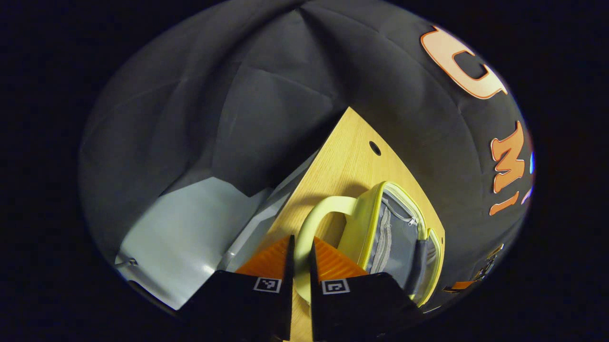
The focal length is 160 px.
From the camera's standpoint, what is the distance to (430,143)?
31.6 cm

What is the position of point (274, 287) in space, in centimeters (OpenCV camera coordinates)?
(-1.6, 7.0, 5.9)

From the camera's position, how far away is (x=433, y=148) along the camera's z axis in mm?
314

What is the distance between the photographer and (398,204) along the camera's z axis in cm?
21.7

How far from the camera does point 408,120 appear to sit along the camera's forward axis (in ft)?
1.136

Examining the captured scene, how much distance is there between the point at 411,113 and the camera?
33.1 centimetres

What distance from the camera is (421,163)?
0.363m

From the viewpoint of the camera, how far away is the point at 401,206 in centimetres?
22.0

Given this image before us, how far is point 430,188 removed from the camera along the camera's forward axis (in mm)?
359

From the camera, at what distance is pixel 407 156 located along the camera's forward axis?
39.8 centimetres
